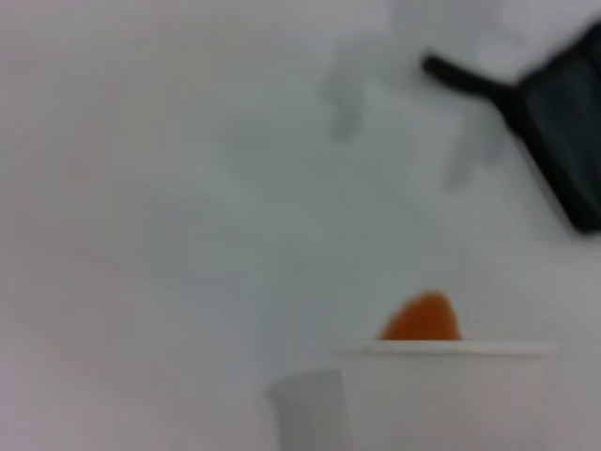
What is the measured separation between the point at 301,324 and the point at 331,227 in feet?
0.17

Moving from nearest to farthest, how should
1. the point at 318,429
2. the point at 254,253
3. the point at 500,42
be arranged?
the point at 318,429, the point at 254,253, the point at 500,42

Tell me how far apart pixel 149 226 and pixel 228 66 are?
10.6 centimetres

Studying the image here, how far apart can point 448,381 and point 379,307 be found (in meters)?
0.04

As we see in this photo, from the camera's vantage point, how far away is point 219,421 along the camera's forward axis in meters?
0.23

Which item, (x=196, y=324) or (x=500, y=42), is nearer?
(x=196, y=324)

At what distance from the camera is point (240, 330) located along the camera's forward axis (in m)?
0.25

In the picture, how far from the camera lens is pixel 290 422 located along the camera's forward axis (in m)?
0.23

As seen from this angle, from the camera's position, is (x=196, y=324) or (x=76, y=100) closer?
(x=196, y=324)

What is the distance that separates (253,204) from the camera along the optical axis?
0.906 ft

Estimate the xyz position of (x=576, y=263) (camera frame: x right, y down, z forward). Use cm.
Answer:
(13.2, 1.7, 27.0)

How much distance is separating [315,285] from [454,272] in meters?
0.07

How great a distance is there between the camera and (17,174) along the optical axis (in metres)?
0.28

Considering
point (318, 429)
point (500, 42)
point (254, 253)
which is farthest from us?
point (500, 42)

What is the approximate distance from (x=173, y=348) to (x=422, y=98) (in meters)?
0.19

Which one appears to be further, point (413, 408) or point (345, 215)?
point (345, 215)

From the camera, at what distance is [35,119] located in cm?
29.2

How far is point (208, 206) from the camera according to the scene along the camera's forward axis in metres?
0.28

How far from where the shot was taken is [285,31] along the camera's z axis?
1.084 ft

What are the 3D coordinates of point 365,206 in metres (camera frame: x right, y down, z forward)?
(0.035, -0.011, 0.279)

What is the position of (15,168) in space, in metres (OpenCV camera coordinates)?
(-0.134, -0.029, 0.278)

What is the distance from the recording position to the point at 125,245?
26.2 centimetres
